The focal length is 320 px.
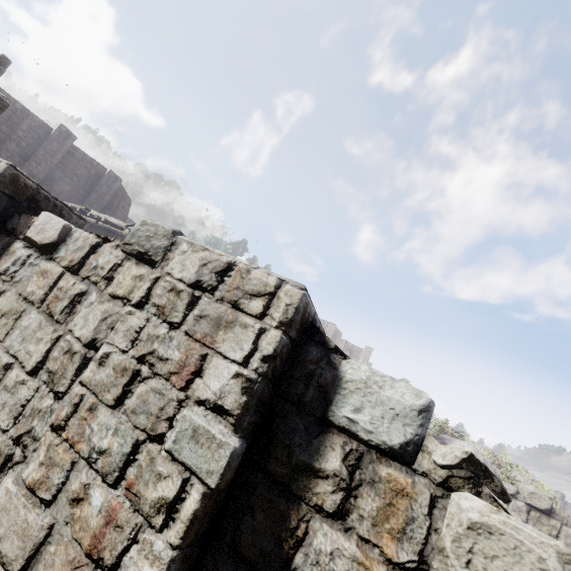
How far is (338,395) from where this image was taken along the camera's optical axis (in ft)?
7.39

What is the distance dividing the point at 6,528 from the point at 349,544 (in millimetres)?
2121

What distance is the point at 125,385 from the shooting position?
2279 millimetres

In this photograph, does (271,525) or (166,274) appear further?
(166,274)

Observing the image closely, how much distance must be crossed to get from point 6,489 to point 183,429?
1.30 m

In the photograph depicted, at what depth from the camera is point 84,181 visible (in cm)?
2489

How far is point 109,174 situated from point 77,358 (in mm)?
27717

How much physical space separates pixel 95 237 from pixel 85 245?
139mm

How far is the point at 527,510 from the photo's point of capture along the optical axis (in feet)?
29.1

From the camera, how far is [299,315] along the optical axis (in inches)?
89.7

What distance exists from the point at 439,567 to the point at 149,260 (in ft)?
10.2

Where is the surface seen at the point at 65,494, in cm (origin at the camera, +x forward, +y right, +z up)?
(207, -139, -132)

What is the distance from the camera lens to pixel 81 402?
2.31m

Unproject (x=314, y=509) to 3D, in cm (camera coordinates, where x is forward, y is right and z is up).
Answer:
(206, 18, -139)

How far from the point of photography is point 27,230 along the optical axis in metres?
3.95

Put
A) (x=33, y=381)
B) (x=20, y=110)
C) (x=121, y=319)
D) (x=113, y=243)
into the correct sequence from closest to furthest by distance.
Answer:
1. (x=121, y=319)
2. (x=33, y=381)
3. (x=113, y=243)
4. (x=20, y=110)

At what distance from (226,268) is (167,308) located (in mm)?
535

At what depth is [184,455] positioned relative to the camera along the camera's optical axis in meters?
1.96

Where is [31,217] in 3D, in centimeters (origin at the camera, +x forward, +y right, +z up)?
(404, -321, 86)

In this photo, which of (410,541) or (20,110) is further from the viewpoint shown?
(20,110)

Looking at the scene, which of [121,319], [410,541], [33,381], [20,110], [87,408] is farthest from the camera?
[20,110]

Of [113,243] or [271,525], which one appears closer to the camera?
[271,525]

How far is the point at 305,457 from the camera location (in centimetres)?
218
